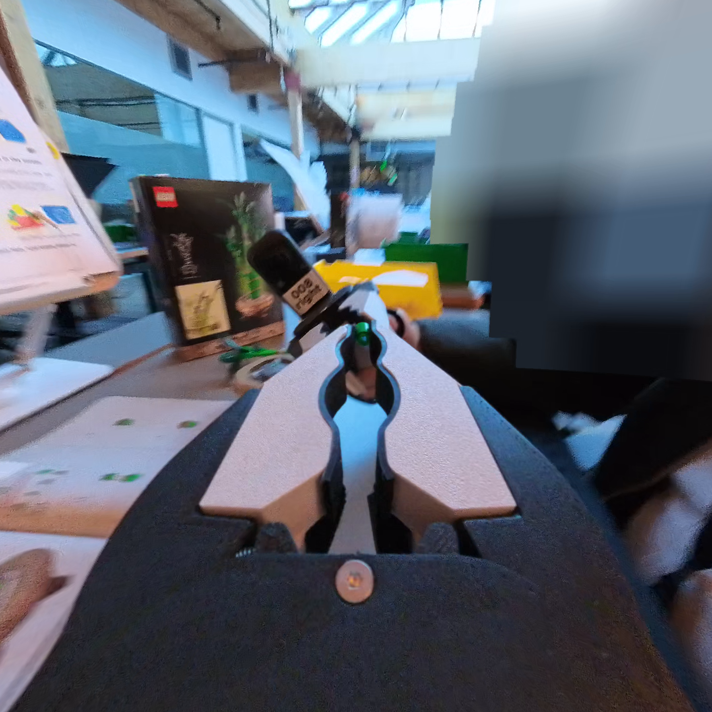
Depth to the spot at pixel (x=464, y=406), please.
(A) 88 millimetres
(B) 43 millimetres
A
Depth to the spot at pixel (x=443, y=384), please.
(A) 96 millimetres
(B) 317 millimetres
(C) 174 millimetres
A
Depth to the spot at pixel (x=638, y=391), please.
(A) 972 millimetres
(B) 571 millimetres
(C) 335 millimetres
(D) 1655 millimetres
C
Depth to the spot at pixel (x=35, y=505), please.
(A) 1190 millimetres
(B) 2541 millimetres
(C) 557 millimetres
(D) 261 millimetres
D
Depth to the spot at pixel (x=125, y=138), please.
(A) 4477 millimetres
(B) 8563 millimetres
A
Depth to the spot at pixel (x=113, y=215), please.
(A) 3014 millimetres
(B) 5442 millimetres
A
